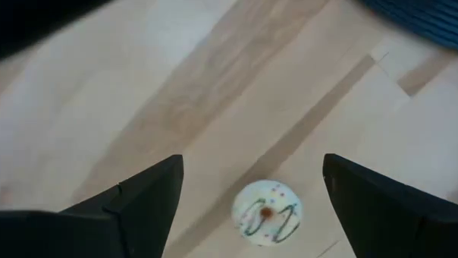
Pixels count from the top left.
Prompt: how far ahead of the gripper tips is the lone white donut at pixel column 265, row 213 along its axis
Response: 5.3 cm

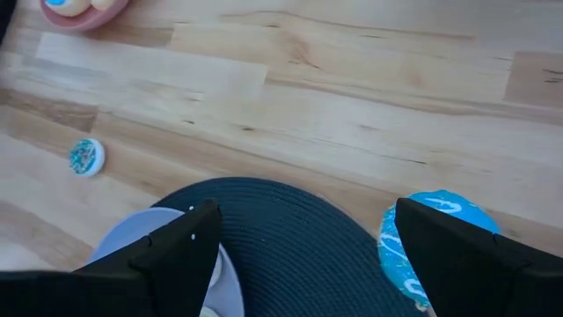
Prompt: how far ahead of the gripper tips is the blue donut at pixel column 393, row 252 along its axis
Response: 7.4 cm

